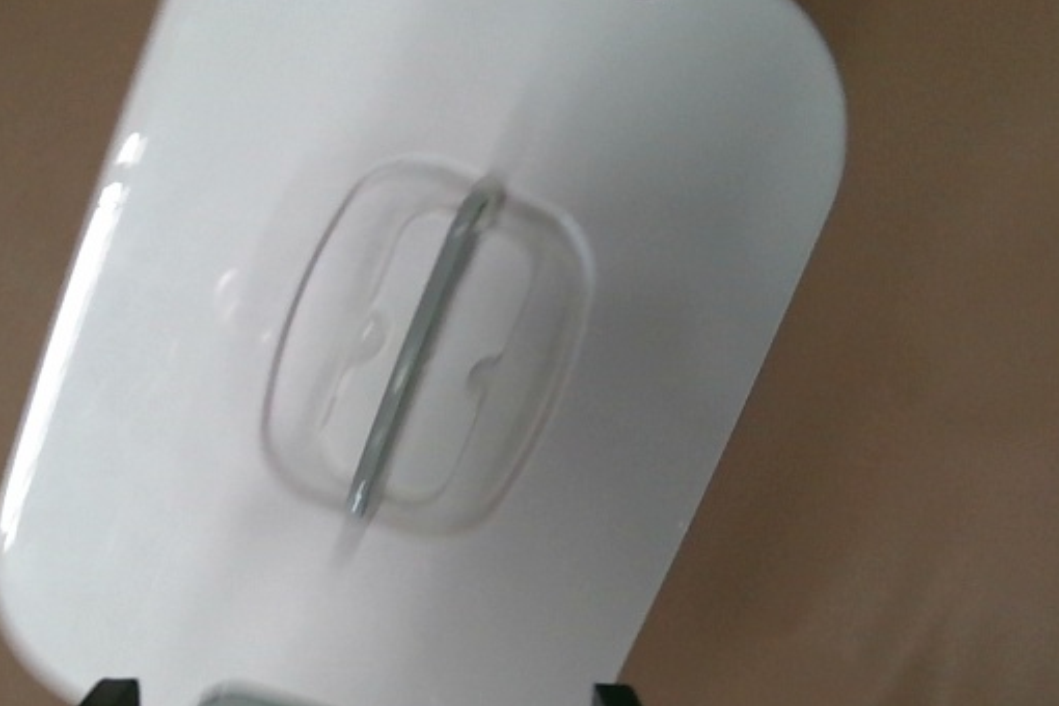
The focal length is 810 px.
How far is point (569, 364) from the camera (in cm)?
29.0
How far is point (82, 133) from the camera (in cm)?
36.9
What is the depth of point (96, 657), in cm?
28.7
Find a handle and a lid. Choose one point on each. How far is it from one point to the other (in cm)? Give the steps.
Handle: at (418, 349), depth ≈ 28.2 cm
Lid: at (619, 146), depth ≈ 27.5 cm
Offset in the image plane ≈ 9.8 cm
Depth offset = 28.2 - 27.5 = 0.7 cm
Total distance = √(offset in the image plane² + depth offset²) = √(9.8² + 0.7²) = 9.8 cm
